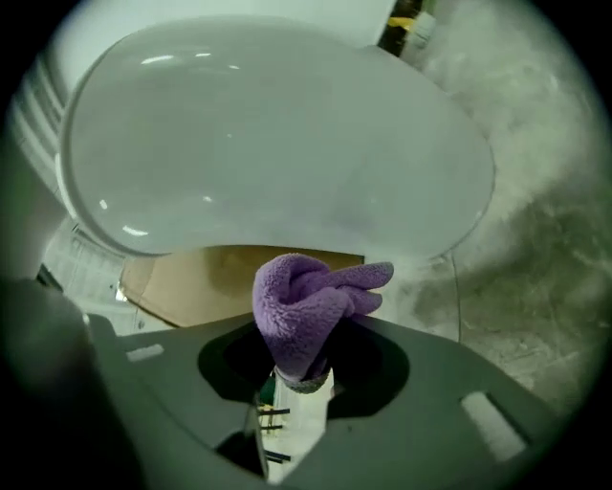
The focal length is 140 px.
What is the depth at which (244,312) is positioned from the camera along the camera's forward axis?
0.869ft

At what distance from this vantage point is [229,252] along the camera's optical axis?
1.015ft

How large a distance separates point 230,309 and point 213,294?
51 millimetres

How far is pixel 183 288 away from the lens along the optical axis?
0.258m

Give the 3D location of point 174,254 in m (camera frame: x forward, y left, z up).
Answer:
(0.283, 0.327, -0.039)

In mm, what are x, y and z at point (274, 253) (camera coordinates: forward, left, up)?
(324, 72, -34)

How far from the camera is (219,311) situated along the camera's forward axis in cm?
25.6

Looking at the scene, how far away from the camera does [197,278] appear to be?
0.898ft

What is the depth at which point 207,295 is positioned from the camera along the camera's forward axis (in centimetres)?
26.4

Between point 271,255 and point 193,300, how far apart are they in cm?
20.5

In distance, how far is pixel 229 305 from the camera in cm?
26.5

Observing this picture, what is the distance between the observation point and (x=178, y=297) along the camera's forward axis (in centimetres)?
24.8
